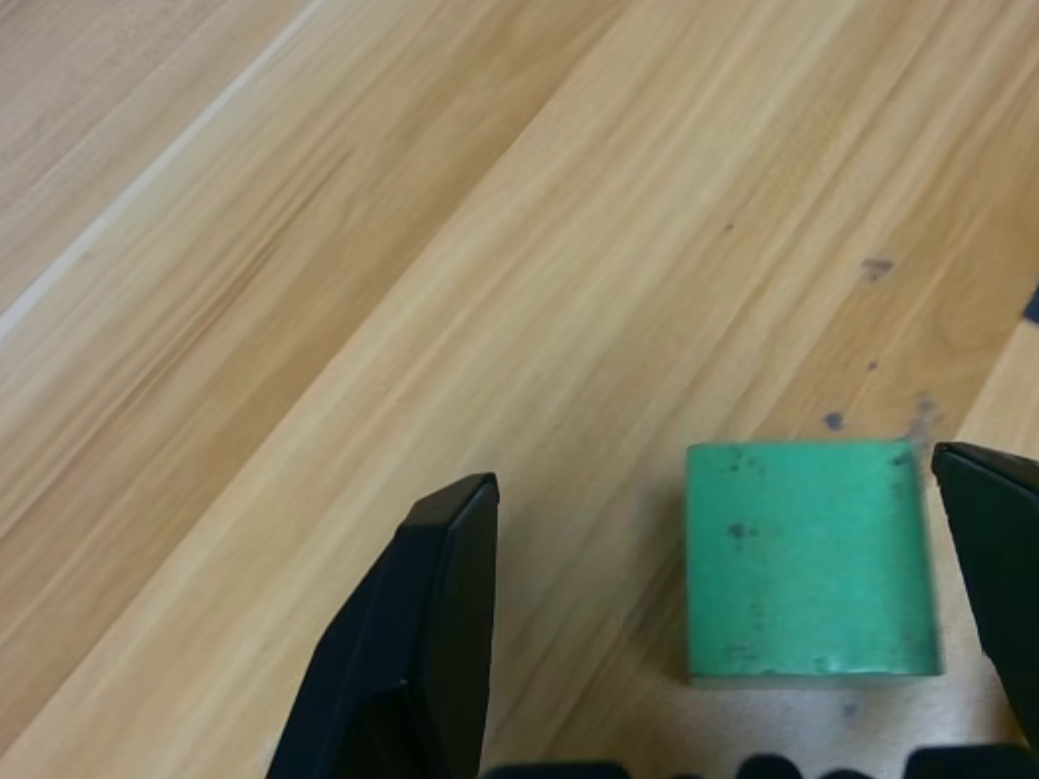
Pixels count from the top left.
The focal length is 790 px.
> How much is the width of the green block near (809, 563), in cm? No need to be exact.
4 cm.
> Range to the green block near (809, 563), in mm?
129 mm.
